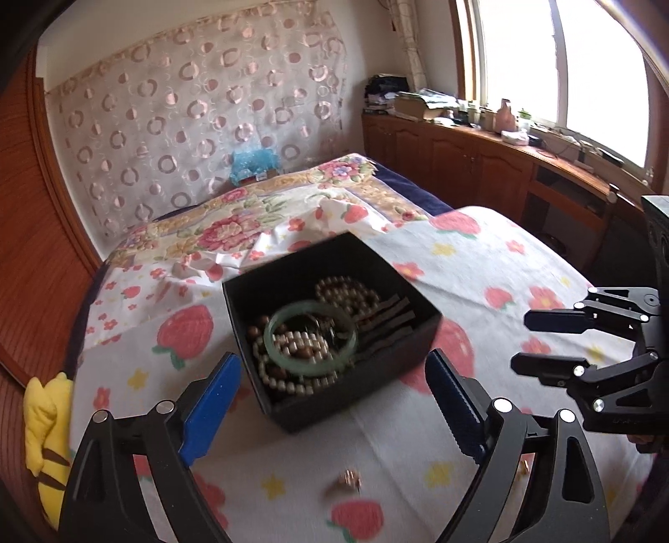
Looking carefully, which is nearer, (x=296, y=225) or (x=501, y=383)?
(x=501, y=383)

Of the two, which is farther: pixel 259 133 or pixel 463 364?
pixel 259 133

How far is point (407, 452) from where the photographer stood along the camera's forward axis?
14.5 centimetres

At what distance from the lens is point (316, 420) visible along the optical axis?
16.3 centimetres

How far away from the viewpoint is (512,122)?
0.982 metres

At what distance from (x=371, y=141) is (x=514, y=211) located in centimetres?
136.1

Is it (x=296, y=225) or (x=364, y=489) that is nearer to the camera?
(x=364, y=489)

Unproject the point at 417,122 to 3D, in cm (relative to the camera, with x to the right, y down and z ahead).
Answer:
(54.5, -106.2, 138.4)

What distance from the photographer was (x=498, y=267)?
0.265 m

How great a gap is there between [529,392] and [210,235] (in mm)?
1085

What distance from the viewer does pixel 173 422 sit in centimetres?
6.1

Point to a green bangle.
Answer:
(310, 336)

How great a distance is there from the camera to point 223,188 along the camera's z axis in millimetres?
1781

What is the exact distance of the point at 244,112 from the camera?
1.504 meters

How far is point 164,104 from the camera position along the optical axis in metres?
1.158

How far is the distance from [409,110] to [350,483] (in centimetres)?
188.6

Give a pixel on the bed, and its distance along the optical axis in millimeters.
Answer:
(480, 259), 279 millimeters

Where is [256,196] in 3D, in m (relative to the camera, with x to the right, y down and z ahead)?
(-0.375, -0.425, 1.157)

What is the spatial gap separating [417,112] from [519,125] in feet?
2.218
